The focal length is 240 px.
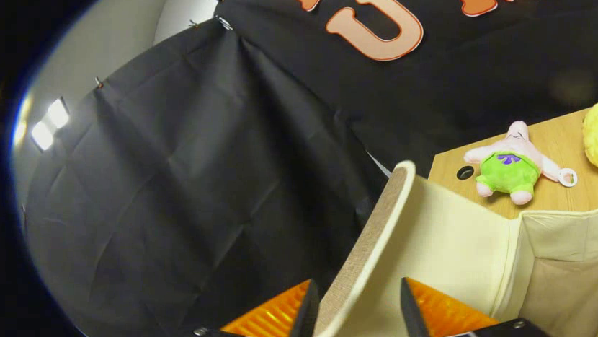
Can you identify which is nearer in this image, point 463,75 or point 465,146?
point 463,75

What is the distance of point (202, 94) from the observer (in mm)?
852

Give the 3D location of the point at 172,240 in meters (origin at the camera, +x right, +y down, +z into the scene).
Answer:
(-0.426, 0.248, 0.657)

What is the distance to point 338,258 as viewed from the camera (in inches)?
32.63

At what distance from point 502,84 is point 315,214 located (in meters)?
0.816

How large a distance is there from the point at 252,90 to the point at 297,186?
1.528 ft

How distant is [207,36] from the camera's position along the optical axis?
93.5cm

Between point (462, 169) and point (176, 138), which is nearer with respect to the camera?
point (462, 169)

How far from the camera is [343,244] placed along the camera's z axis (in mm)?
864

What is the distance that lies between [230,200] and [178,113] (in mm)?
430

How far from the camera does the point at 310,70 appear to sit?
0.918 m

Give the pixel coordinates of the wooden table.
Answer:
(575,191)

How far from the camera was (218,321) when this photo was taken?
59.7 centimetres

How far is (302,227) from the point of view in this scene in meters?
0.797

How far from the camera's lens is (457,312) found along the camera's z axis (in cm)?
7.1

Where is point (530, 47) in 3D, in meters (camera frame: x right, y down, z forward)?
(0.573, -0.407, 0.311)

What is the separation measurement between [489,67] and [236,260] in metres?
1.038

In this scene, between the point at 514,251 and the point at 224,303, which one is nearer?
the point at 514,251
